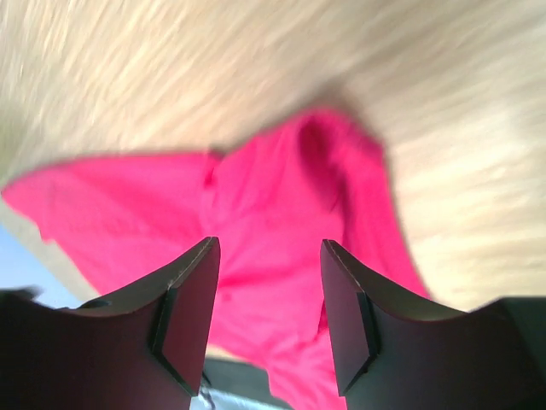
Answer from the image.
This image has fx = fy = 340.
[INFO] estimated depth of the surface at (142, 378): 6.7 cm
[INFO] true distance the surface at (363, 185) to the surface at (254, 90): 9.3 cm
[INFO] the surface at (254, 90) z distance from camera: 21.4 cm
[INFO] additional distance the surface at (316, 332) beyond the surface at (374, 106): 14.5 cm
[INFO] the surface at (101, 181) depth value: 37.5 cm
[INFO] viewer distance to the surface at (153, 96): 26.1 cm
